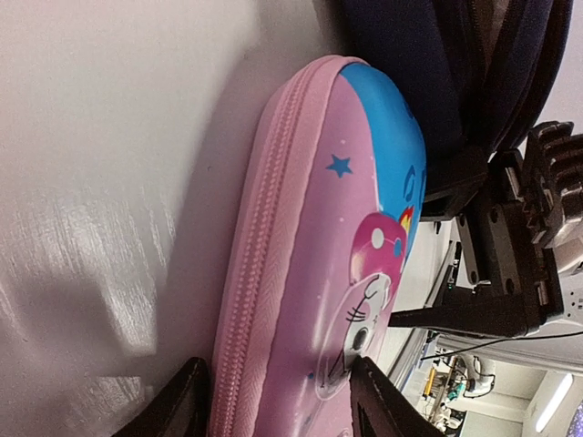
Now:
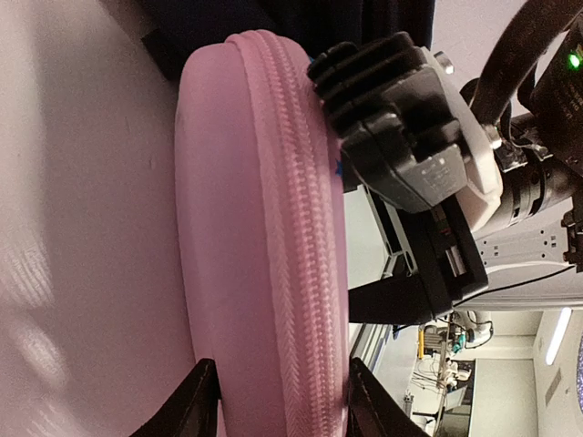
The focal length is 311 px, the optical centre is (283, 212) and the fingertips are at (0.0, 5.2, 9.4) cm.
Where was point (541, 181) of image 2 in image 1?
out of view
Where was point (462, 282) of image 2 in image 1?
[547, 309]
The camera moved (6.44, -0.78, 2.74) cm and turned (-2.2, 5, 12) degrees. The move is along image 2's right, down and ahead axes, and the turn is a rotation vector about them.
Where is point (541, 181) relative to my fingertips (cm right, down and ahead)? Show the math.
In image 1: out of view, so can't triangulate
Depth ≈ 12.3 cm
Right of the camera ≈ 13.5 cm
Down from the camera ≈ -1.6 cm
From the fingertips = (right, down, depth) - fingertips = (13.5, -1.6, 12.3) - (0.0, 5.2, 9.4) = (13.5, -6.8, 2.9) cm
Between the fingers? no
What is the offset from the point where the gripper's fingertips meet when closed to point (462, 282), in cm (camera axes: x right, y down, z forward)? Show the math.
In image 1: (547, 309)
Lens distortion: too large to triangulate
Depth ≈ 11.0 cm
Right of the camera ≈ 7.3 cm
Down from the camera ≈ 2.8 cm
From the fingertips = (right, down, depth) - fingertips = (7.3, 2.8, 11.0) - (0.0, 5.2, 9.4) = (7.3, -2.4, 1.6) cm
Between the fingers? no
